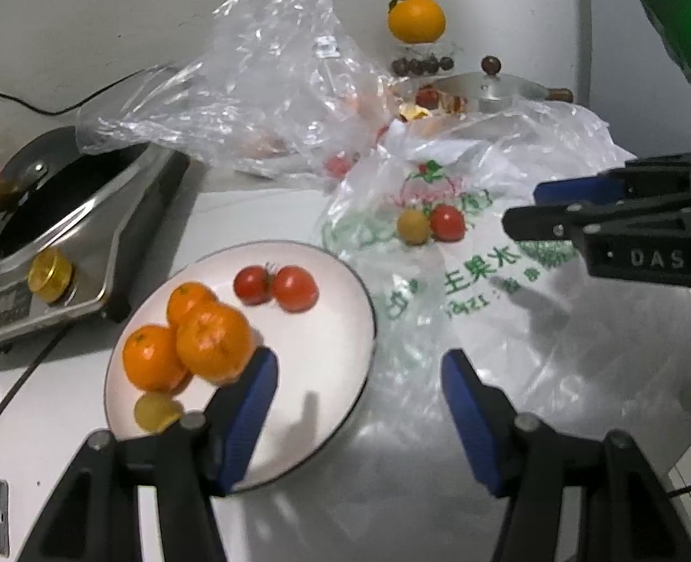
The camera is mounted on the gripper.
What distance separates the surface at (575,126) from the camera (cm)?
Approximately 24.1 cm.
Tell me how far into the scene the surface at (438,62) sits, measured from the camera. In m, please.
I'd estimate 0.475 m.
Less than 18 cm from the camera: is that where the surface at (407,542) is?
yes
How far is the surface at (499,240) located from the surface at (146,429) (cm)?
~27.9 cm
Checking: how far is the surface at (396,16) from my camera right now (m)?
Depth: 0.421 m.
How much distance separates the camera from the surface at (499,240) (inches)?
Close to 9.8 in.
